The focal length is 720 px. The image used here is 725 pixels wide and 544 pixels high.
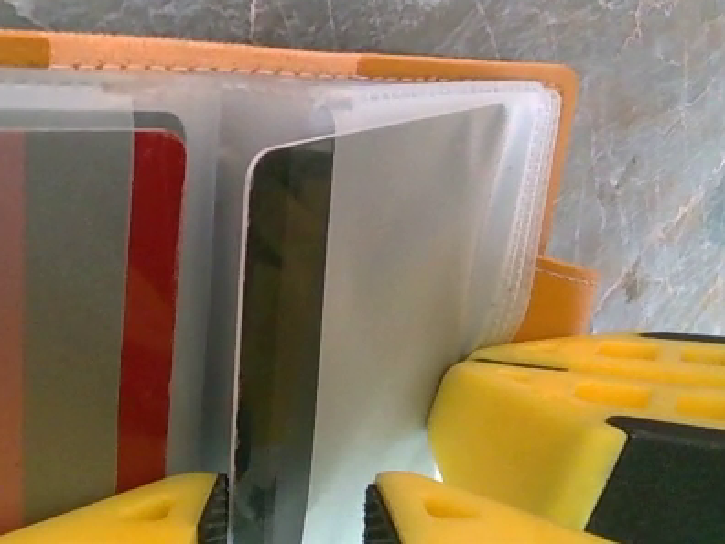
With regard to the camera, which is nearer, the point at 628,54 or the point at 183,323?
the point at 183,323

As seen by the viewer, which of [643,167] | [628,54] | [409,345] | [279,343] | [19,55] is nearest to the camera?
[19,55]

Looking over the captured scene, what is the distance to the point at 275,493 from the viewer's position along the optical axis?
97 mm

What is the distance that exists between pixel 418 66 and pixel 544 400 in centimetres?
5.3

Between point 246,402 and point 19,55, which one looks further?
point 246,402

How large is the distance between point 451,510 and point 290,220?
0.122 ft

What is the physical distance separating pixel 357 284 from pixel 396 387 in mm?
24

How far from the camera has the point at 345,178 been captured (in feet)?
0.286

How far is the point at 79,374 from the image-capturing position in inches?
2.91

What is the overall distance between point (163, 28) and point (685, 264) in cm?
19.2

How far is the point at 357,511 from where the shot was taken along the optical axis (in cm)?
11.5

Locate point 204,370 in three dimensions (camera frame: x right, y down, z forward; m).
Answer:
(-0.020, 0.012, 0.089)

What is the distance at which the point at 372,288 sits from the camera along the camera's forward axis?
0.099m

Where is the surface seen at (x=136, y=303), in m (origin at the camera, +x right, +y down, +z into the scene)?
(-0.025, 0.003, 0.076)

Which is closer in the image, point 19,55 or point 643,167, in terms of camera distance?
point 19,55

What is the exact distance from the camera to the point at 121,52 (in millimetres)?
75

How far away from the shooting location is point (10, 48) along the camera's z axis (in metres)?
0.066

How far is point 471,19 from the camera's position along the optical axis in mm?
120

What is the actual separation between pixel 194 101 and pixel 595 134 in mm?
110

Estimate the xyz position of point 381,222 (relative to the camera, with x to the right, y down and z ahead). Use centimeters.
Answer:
(0.2, -0.7, 9.6)

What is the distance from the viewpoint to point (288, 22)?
93 millimetres

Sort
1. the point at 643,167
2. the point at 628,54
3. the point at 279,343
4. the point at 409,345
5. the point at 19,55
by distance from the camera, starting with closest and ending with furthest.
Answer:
the point at 19,55 < the point at 279,343 < the point at 409,345 < the point at 628,54 < the point at 643,167

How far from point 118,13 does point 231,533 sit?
6.7cm
